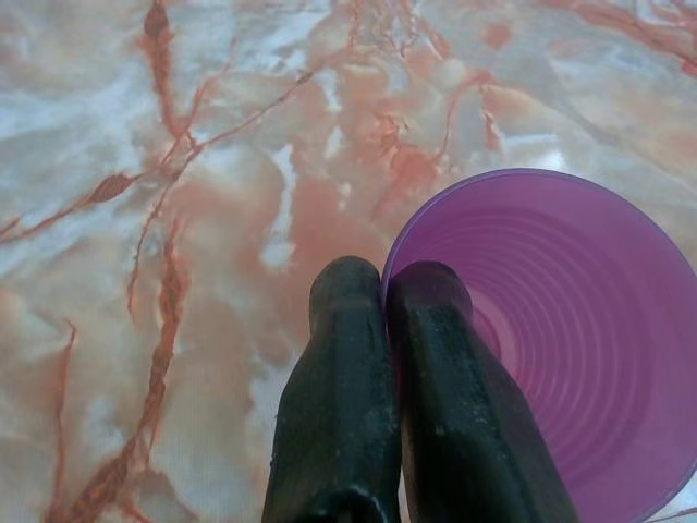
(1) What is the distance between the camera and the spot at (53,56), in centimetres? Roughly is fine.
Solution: 28
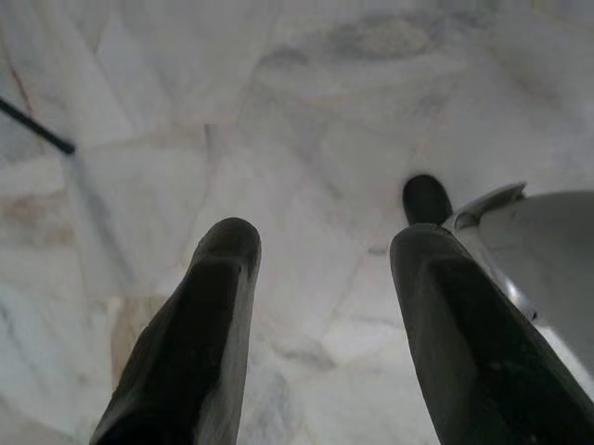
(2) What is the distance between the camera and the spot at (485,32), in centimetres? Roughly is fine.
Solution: 58
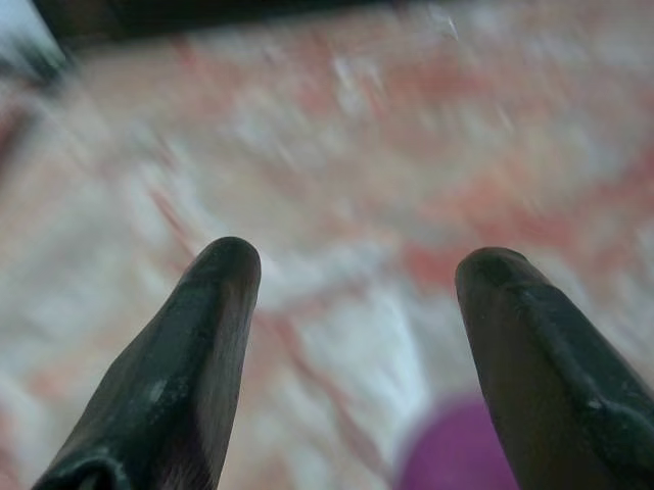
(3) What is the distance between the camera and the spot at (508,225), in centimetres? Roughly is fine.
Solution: 31
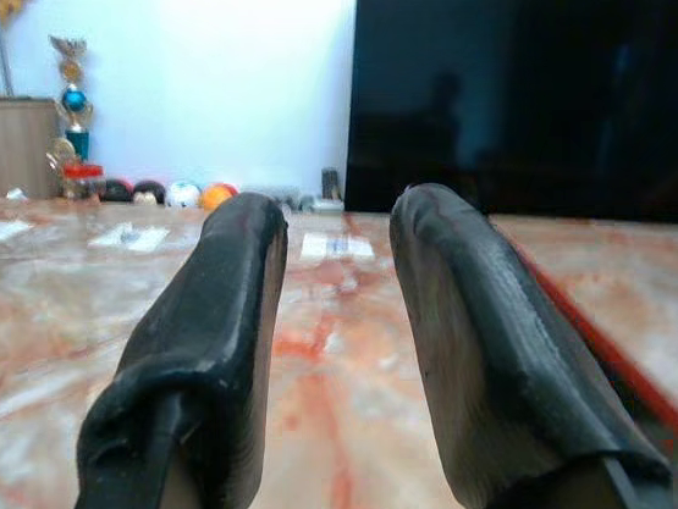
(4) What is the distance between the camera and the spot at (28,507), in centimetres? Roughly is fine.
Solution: 24
